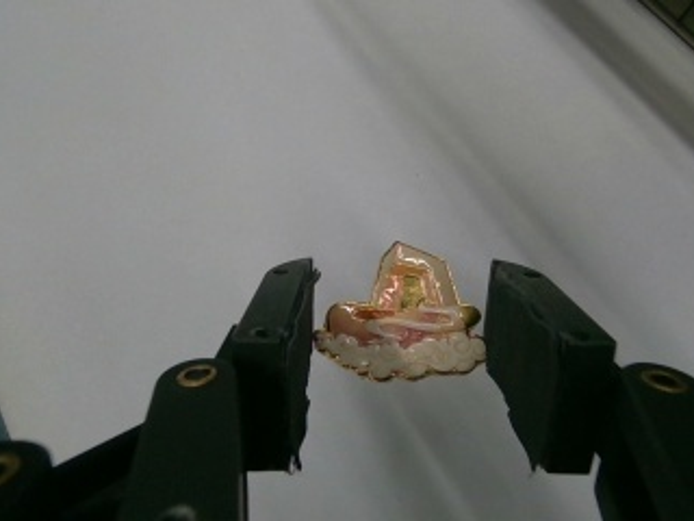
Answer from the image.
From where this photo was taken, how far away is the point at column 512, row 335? About 8.2 centimeters from the camera.
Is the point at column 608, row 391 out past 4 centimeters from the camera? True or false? true
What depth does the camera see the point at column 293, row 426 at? I'd say 7.5 centimeters.
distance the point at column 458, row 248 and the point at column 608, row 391 approx 9.6 centimeters
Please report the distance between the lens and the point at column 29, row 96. 19.5 centimeters from the camera.
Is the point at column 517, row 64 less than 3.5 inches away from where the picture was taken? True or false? false
